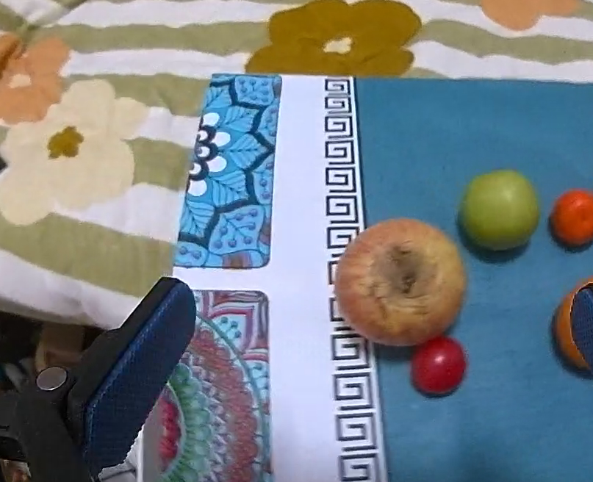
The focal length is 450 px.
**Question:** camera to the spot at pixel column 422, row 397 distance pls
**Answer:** Around 0.250 meters

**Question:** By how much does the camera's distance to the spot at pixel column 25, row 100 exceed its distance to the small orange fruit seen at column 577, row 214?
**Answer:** Around 0.414 meters

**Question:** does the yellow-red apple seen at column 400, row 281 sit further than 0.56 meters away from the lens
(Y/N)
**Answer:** N

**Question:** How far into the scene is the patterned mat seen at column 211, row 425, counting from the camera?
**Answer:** Around 0.252 meters

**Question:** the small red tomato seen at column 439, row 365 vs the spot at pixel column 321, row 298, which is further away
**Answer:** The spot at pixel column 321, row 298

